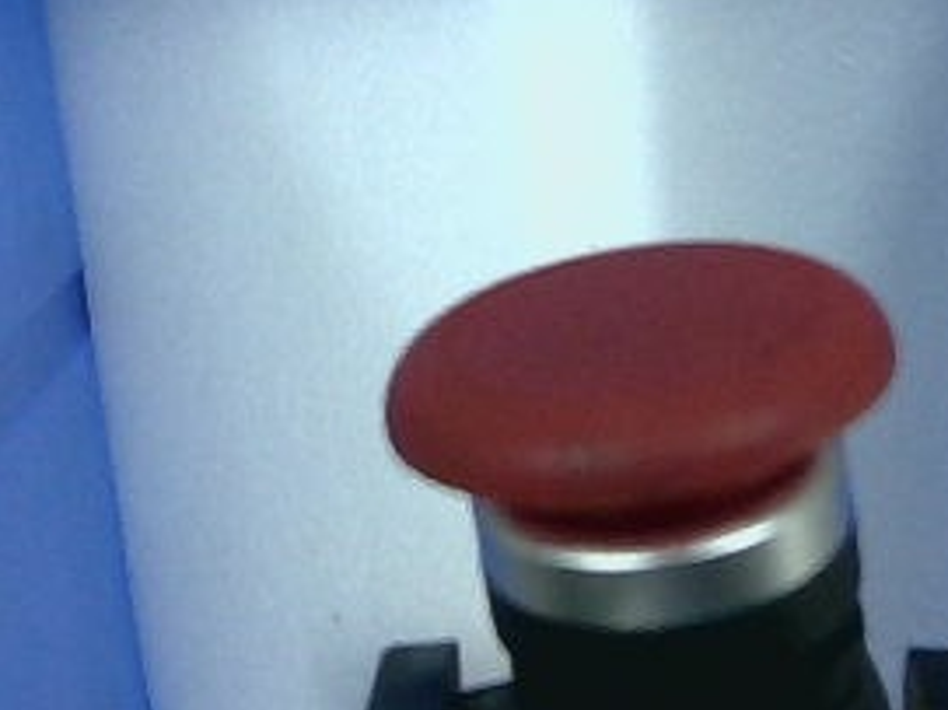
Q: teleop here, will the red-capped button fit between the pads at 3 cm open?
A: No
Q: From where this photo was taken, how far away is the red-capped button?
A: 13.6 cm
